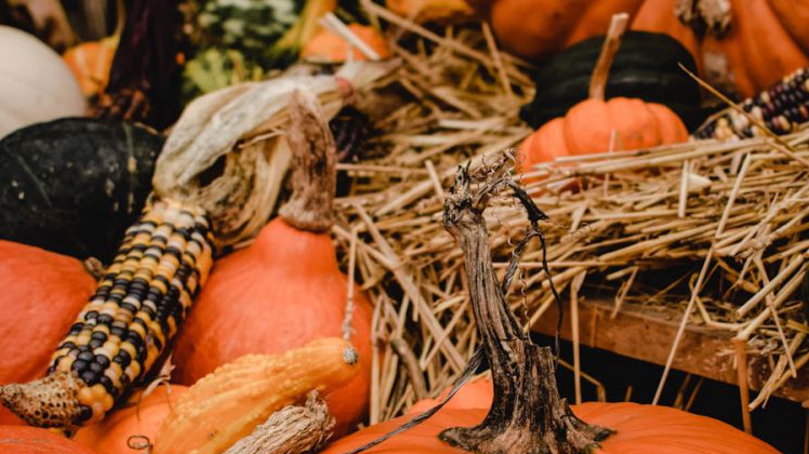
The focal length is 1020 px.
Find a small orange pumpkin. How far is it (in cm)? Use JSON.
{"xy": [283, 284], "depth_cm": 66.2}
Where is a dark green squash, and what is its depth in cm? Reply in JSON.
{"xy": [54, 187], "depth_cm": 69.1}
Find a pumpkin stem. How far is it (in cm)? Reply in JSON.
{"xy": [507, 345], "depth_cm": 43.9}
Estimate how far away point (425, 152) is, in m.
0.889
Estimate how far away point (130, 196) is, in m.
0.712
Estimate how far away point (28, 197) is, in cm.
68.5
